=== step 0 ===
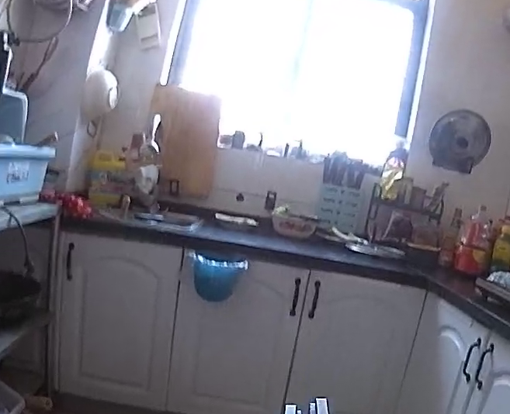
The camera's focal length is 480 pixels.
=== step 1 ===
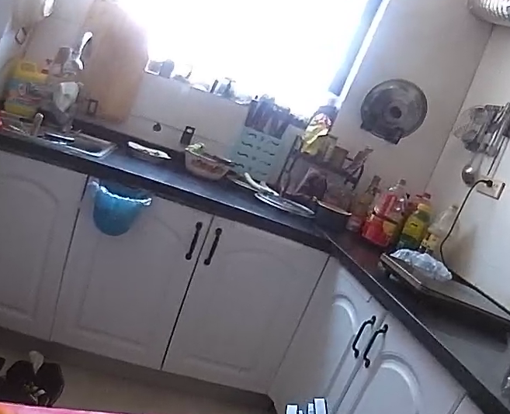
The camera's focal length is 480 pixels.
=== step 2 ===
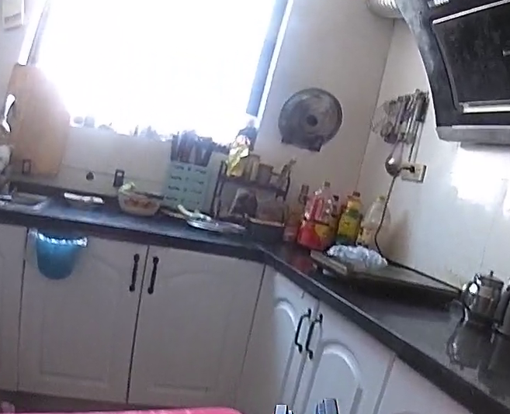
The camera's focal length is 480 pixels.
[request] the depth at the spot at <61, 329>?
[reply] 1.48 m
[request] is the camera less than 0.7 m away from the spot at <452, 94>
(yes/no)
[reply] no
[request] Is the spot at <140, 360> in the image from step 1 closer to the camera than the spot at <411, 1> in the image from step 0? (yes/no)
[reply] yes
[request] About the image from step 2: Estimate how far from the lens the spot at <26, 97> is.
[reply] 1.85 m
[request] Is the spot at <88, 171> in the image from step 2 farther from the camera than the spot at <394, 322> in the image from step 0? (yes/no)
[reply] yes
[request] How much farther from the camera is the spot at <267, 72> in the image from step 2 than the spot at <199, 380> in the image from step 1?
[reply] 0.63 m
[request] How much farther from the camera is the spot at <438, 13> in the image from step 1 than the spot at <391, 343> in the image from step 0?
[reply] 0.50 m
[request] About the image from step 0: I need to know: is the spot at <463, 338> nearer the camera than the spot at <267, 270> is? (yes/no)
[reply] yes
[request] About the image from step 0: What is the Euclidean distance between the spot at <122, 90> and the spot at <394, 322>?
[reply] 1.47 m
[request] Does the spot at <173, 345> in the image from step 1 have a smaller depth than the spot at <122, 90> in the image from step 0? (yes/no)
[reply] yes
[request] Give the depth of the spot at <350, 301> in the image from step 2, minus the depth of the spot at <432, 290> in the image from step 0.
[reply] -0.42 m
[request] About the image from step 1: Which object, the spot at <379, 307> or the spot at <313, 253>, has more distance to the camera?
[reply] the spot at <313, 253>
